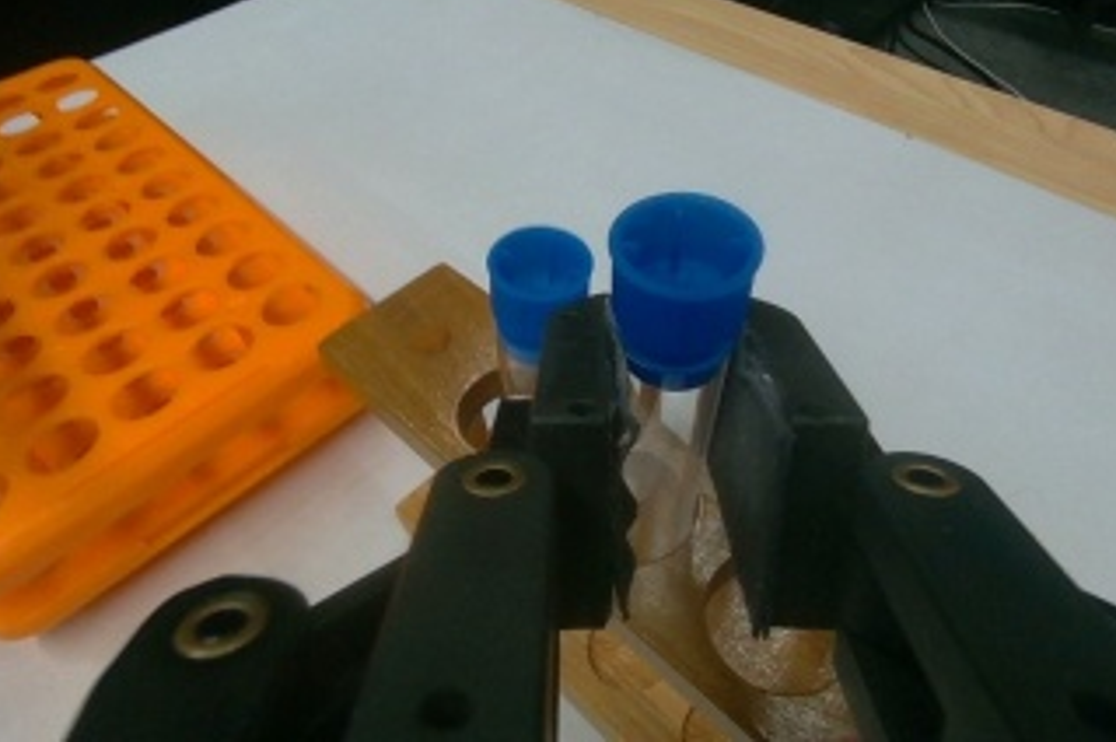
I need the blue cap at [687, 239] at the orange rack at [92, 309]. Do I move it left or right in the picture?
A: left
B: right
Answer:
A: left
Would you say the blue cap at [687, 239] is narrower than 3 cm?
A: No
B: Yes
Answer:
B: Yes
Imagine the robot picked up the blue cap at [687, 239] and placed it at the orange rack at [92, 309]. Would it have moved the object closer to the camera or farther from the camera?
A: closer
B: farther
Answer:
B: farther
